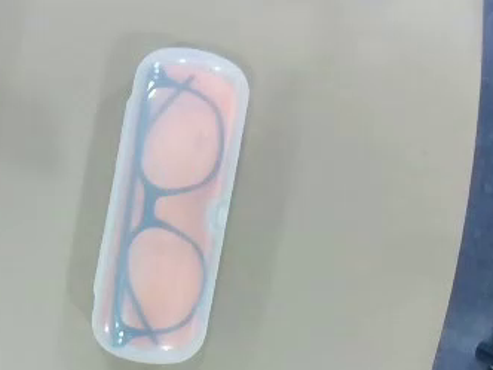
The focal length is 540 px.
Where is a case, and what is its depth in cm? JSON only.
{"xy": [171, 204], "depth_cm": 29.0}
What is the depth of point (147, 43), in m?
0.280
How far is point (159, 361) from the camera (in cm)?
29.6
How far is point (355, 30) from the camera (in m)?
0.293
